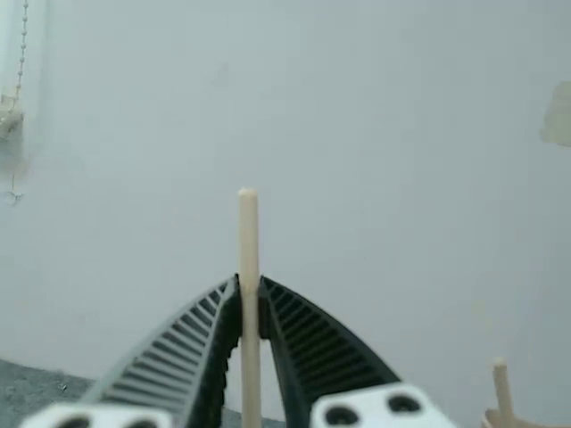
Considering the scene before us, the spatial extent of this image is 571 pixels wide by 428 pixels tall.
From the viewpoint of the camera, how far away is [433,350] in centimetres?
43.8

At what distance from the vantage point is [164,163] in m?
0.431

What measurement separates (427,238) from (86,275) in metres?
0.382

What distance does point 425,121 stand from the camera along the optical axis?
394 millimetres

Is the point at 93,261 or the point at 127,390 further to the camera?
the point at 93,261

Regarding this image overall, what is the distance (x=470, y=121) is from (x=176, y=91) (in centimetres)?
29.4

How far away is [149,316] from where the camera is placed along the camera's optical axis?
1.530ft

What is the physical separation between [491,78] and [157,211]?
14.20 inches

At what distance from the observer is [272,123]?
41.2cm

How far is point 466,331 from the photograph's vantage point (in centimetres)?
43.1

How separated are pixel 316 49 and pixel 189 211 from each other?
0.696 ft

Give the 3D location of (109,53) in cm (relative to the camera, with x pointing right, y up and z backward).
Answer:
(-18.1, 16.8, -41.7)

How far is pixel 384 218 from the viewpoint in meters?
0.418

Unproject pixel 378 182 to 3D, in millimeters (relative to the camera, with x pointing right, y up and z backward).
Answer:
(96, 35, -411)

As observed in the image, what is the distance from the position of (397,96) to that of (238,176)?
178 mm

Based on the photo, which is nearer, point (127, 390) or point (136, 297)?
point (127, 390)

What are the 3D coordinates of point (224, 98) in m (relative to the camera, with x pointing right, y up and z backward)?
(-0.062, 0.121, -0.413)

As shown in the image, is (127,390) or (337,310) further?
(337,310)

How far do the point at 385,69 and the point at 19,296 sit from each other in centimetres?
48.4

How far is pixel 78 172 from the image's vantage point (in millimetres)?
442

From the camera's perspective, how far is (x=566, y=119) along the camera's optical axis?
374 millimetres
